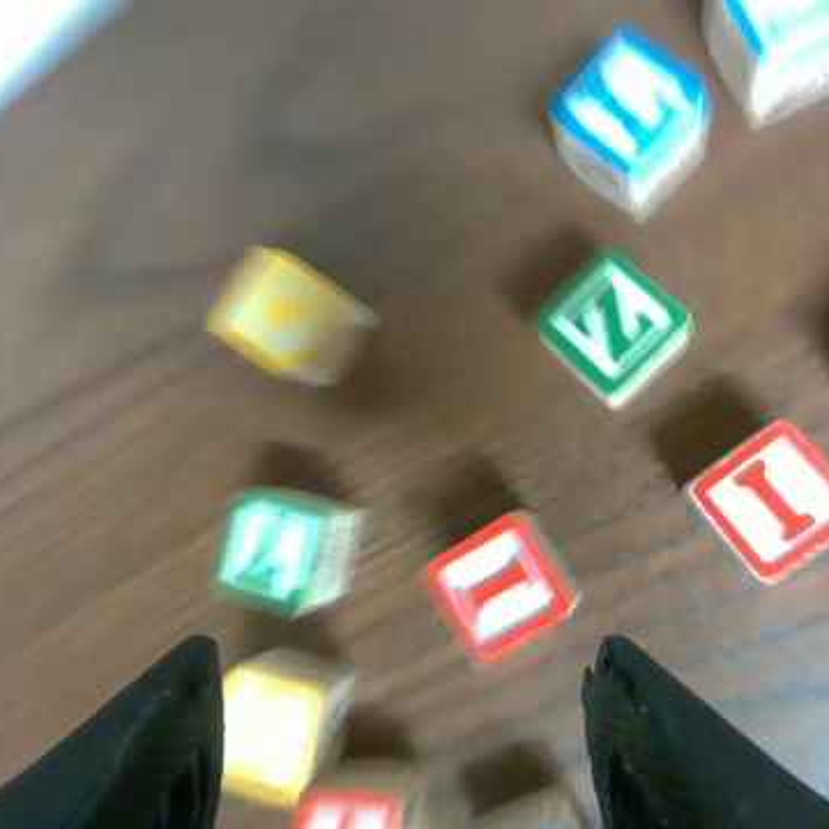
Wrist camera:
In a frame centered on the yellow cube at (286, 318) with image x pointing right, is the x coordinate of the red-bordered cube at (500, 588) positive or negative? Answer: positive
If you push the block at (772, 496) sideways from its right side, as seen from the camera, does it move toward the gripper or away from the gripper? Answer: toward the gripper
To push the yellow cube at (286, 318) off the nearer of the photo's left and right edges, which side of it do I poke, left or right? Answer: right
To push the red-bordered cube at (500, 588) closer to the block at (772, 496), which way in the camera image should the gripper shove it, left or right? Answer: right
